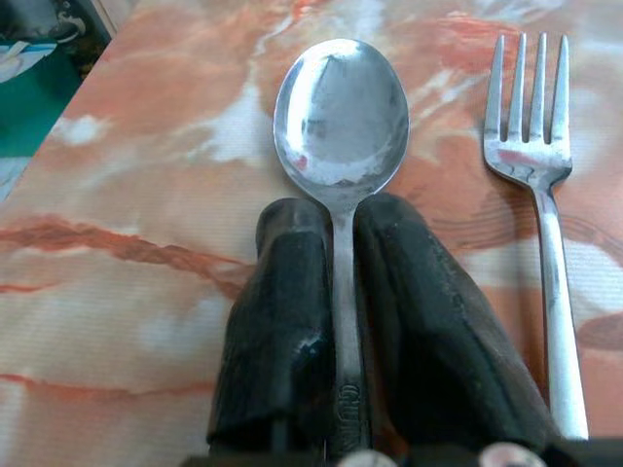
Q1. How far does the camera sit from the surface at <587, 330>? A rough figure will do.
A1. 80 mm

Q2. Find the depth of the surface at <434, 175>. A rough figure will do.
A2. 111 mm

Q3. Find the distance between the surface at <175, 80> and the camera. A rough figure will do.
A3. 159 mm

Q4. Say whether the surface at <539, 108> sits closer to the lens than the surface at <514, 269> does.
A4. no

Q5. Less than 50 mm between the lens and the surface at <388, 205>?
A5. no

